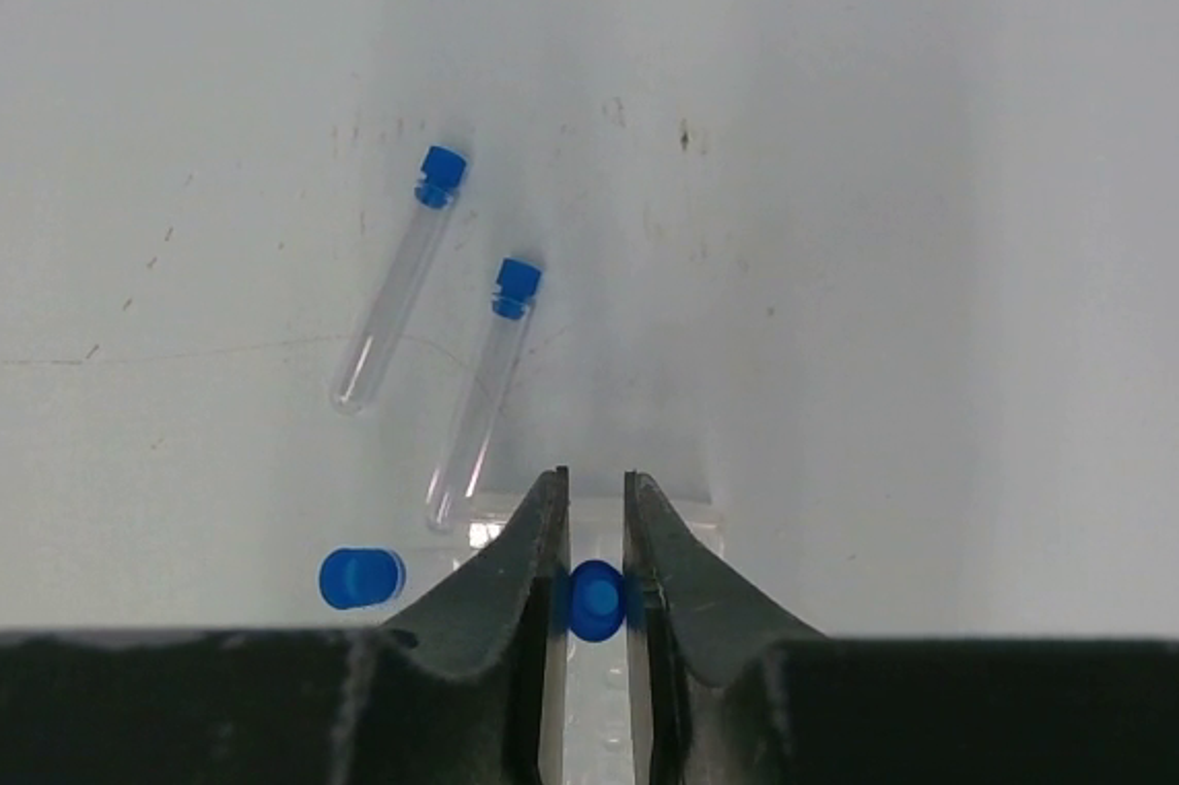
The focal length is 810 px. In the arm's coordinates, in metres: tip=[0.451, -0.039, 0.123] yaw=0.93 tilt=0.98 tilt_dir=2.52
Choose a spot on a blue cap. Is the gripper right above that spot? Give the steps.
Blue cap: at (357, 577)
Spot straight below the gripper: (615, 482)
Offset right in the picture ≈ -0.052 m
Offset up in the picture ≈ -0.019 m
Picture right, in the arm's axes = (cos(yaw), sin(yaw)) = (cos(0.93), sin(0.93)) = (0.598, 0.802)
Picture up, in the arm's axes = (-sin(yaw), cos(yaw)) = (-0.802, 0.598)
Move = offset right × picture right + offset up × picture up = -0.052 × (0.598, 0.802) + (-0.019) × (-0.802, 0.598) = (-0.016, -0.053) m
New position = tip + move = (0.451, -0.039) + (-0.016, -0.053) = (0.435, -0.092) m
Length of the move = √((-0.016)² + (-0.053)²) = 0.055 m
Lined up (within 0.02 m)? 0.055 ≥ 0.02, so no
